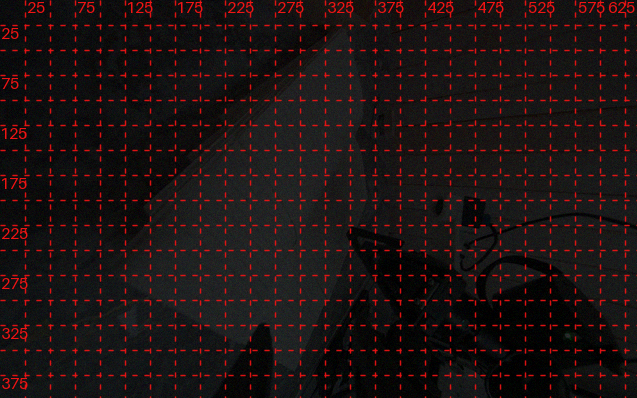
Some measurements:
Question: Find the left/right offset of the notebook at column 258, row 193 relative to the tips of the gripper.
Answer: left 42 mm

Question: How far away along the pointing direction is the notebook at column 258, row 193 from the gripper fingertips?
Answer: 97 mm

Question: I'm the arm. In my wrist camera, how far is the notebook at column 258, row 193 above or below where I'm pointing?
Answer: up 16 mm

